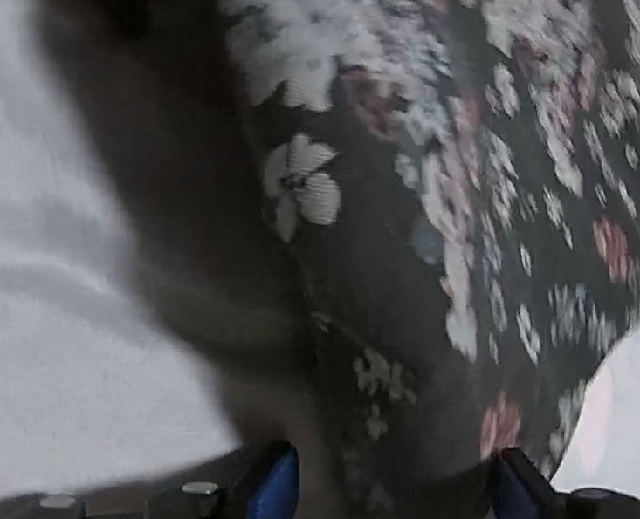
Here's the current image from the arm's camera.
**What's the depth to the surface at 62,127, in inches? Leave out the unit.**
5.0

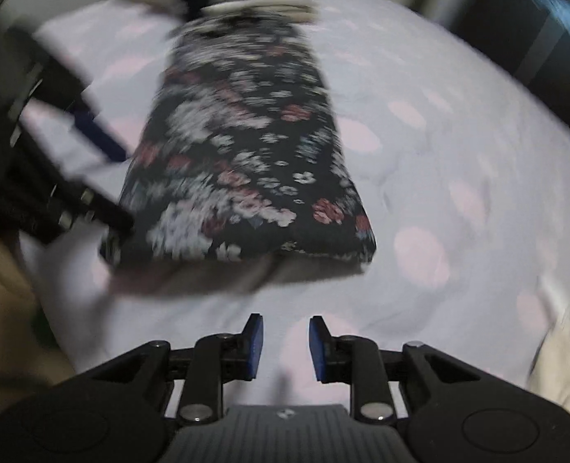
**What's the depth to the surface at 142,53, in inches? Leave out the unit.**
16.5

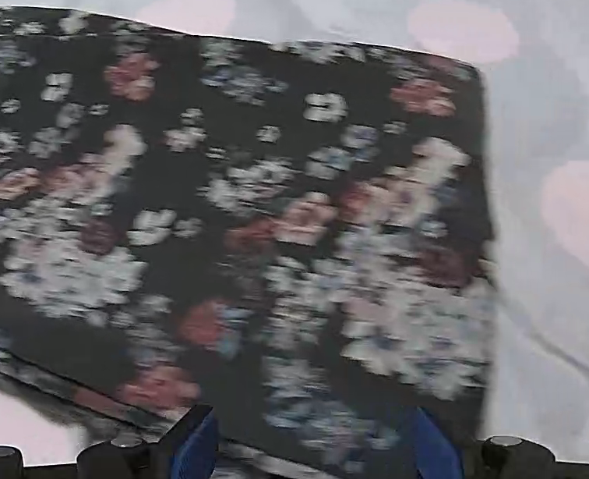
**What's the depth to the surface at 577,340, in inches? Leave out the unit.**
9.3

